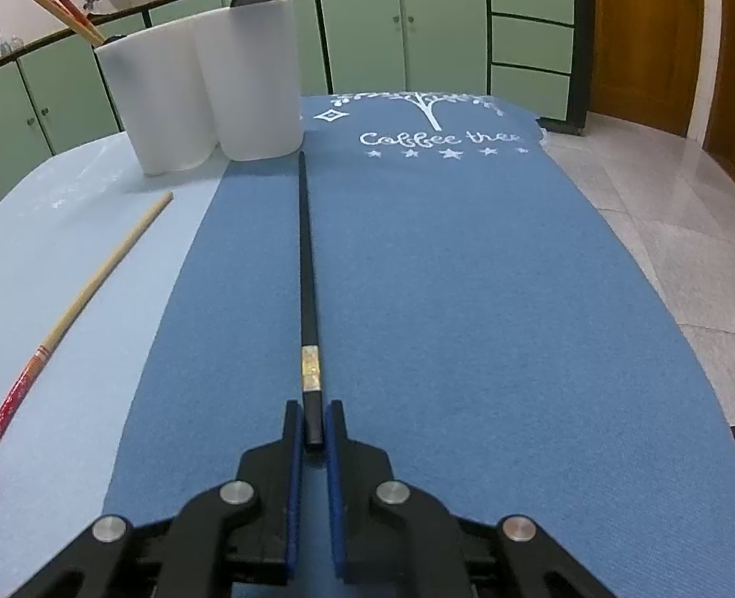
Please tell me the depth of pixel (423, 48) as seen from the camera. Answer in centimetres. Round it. Maybe 153 cm.
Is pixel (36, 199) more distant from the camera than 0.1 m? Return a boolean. true
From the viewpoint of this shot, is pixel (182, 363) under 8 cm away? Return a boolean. false
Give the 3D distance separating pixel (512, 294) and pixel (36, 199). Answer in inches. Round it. Approximately 17 in.
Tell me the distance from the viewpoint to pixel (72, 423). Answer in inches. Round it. I'd estimate 5 in.
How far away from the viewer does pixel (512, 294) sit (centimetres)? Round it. Looks like 18 cm.
